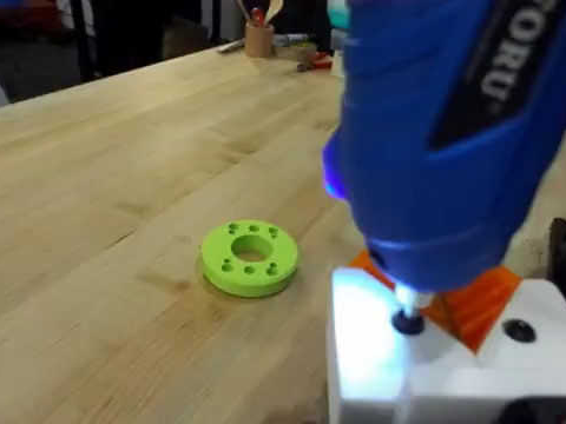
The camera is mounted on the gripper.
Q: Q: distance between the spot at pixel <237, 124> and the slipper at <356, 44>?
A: not in view
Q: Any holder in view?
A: yep
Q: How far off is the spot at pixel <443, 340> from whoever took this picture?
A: 96 mm
